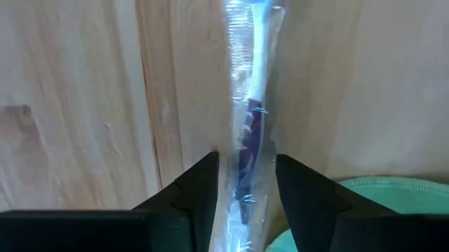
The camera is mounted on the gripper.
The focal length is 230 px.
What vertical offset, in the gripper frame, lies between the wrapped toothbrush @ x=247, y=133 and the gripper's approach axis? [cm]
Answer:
Up: 1.7 centimeters.
